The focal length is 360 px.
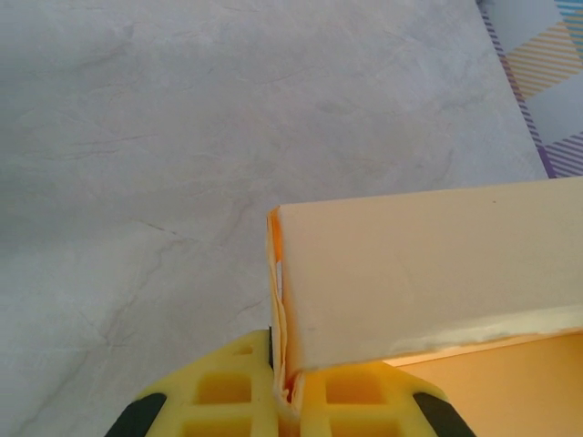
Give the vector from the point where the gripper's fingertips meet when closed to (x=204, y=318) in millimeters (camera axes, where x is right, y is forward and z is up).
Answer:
(-50, 123, -24)

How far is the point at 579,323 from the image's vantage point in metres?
0.065

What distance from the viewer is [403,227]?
0.079m

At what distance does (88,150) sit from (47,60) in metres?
0.058

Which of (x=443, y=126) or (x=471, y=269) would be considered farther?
(x=443, y=126)

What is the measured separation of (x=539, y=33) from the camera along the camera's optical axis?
0.582 metres

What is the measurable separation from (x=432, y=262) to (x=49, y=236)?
0.621 feet

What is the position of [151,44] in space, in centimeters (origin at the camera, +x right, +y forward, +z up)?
(-9.3, 24.5, 12.1)

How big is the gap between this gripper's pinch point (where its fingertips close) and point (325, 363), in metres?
0.036

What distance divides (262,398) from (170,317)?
0.159 m

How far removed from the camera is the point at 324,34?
1.144 feet

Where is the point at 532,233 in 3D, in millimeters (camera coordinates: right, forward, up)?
(54, 78, -3)

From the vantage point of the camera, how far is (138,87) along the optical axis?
231 mm

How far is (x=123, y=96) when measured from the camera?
0.225 m

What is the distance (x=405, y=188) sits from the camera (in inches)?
13.85

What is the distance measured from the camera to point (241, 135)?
0.265 m

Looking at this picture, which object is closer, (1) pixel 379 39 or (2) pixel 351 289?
(2) pixel 351 289

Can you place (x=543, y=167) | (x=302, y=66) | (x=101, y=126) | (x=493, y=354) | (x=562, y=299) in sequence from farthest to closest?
(x=543, y=167) > (x=302, y=66) > (x=101, y=126) > (x=493, y=354) > (x=562, y=299)

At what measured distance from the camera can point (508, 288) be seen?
0.225 ft

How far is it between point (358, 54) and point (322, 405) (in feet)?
1.236

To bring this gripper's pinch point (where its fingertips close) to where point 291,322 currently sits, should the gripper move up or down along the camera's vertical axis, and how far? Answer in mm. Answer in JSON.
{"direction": "up", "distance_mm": 17}

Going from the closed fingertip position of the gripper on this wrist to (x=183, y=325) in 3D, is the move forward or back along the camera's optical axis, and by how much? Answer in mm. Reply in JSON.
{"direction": "forward", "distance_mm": 115}

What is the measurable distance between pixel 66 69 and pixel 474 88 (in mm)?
492

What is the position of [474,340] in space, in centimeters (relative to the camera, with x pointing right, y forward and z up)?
(3.3, 6.3, -2.1)

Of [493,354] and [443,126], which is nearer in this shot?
[493,354]

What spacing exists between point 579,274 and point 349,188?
241 millimetres

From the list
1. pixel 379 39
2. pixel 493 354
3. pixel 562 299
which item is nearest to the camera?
pixel 562 299
